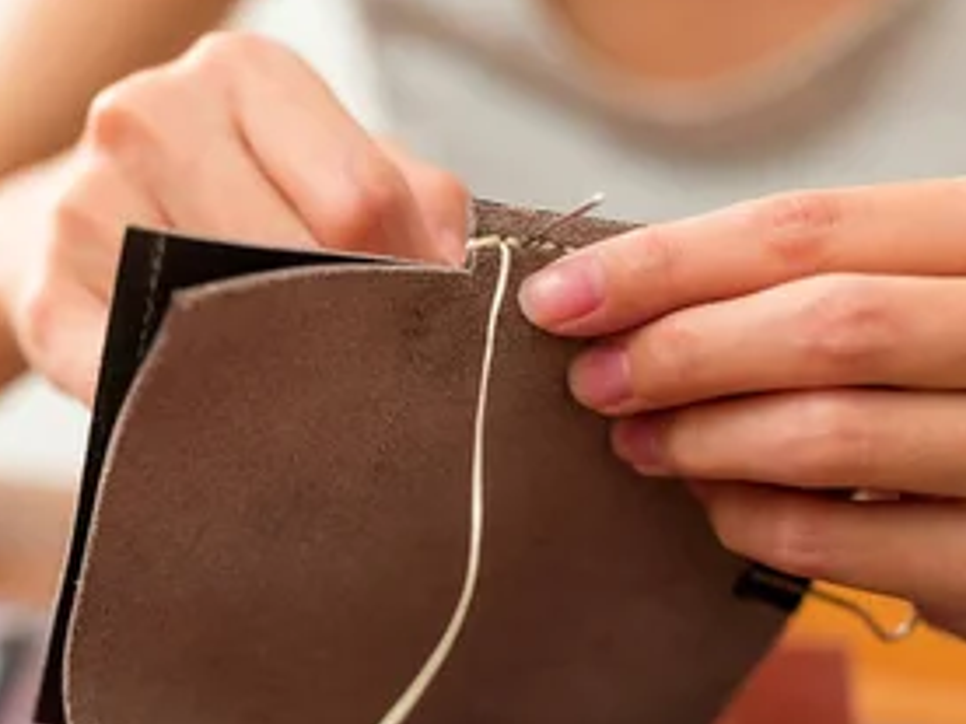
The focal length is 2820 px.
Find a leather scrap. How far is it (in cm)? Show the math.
Position in the image: (365, 543)
Endpoints: (85, 466), (764, 648)
Span in pixels = √((764 - 85)² + (648 - 466)²) = 703 px
True span ≈ 11.0 cm
Depth = focal length × true span / span in pixels = 2820 × 11.0 / 703 = 44.1 cm
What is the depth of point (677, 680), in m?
0.488
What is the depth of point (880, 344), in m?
0.421
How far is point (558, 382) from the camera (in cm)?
43.1
